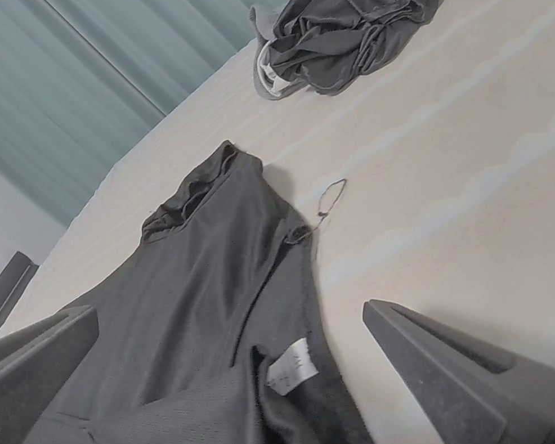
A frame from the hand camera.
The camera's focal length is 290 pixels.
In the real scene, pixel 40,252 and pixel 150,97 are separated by 1.741 m, point to point.
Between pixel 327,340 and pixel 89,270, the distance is 0.500 m.
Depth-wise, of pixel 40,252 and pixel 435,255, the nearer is pixel 435,255.
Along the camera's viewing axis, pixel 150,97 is 1.518 m out.
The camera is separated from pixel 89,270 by 0.478 m.
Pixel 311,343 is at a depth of 0.144 m.
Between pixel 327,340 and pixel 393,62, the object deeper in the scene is pixel 393,62.
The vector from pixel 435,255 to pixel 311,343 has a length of 0.071 m.
